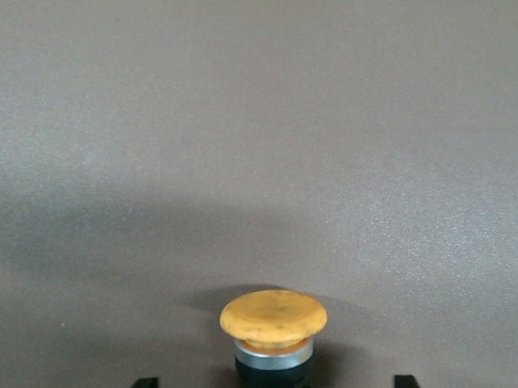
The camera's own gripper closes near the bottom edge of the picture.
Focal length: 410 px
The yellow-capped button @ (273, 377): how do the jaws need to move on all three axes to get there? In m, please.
0.000 m left, 0.013 m up, 0.019 m back
